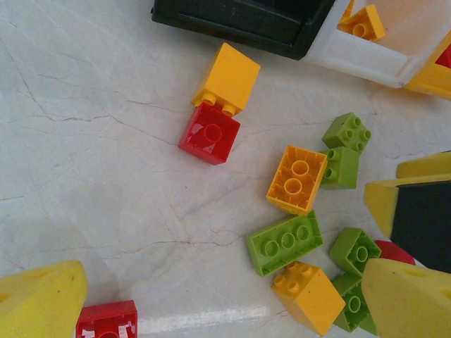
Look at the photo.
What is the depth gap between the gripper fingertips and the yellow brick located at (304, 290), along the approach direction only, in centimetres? Approx. 7.1 cm.
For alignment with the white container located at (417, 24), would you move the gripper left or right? Hmm, right.
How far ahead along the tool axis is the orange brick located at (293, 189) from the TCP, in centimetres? Looks like 12.1 cm.
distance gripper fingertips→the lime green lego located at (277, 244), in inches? roughly 5.1 in
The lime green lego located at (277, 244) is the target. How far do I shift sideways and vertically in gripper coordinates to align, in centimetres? You'd move 4.3 cm to the right and 7.2 cm down.
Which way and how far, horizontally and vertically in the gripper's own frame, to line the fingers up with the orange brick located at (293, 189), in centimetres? To line the gripper up with the orange brick located at (293, 189) in its own frame, it should move 5.6 cm to the right and 3.8 cm down.
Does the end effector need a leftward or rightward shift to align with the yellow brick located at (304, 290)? right
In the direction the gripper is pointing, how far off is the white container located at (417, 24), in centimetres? Something like 21.4 cm.
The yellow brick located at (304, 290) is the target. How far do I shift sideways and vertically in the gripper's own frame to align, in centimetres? The sideways and vertical offset from the gripper's axis to the yellow brick located at (304, 290) is 5.9 cm to the right and 9.1 cm down.
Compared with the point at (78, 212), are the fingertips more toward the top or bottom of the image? The fingertips are nearer the bottom of the image than the point at (78, 212).
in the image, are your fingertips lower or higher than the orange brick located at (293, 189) In the image, the fingertips appear lower than the orange brick located at (293, 189).
